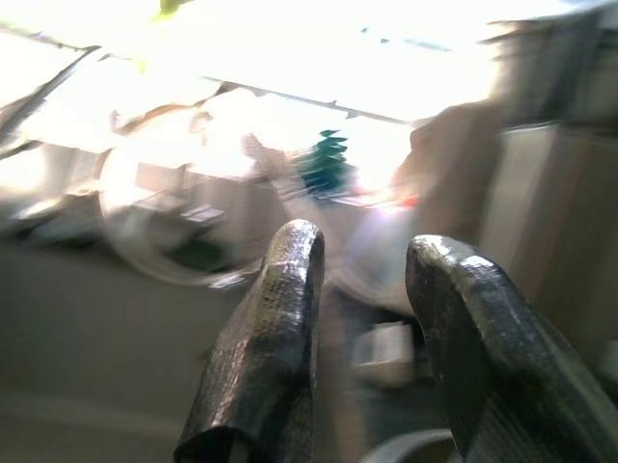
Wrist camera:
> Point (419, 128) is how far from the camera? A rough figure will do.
About 0.42 m.
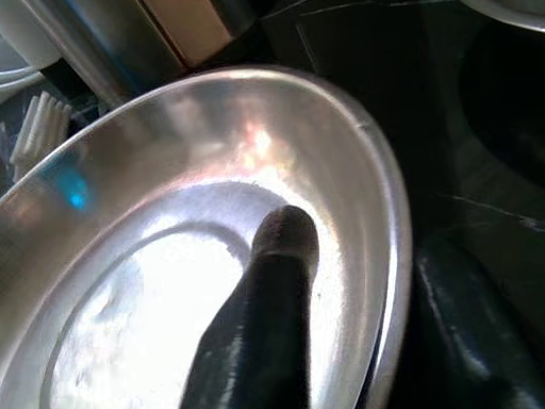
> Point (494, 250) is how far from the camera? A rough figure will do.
About 0.11 m.
